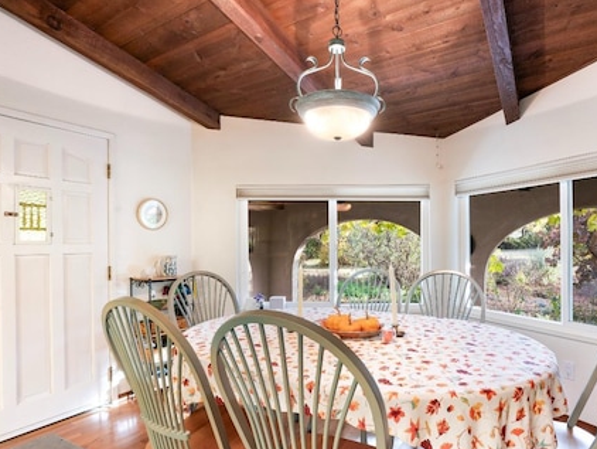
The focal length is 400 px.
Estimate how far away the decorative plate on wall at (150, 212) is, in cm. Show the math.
Opposite edges: (152, 198), (152, 230)
Actual size: about 25.6 cm
Size in the image = 230 - 198 = 32 px
Distance = focal length * actual size / size in the image = 400 * 25.6 / 32 = 320.0 cm
